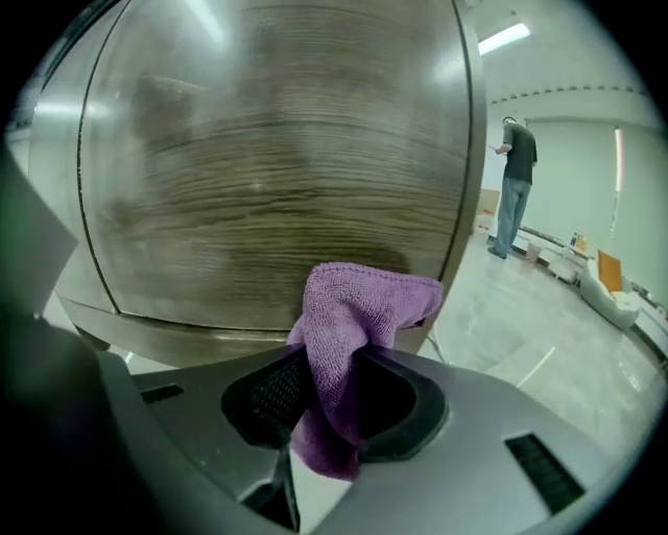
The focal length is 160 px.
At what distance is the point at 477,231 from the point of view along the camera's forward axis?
2273 mm

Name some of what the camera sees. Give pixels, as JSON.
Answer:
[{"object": "purple cloth", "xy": [349, 345]}]
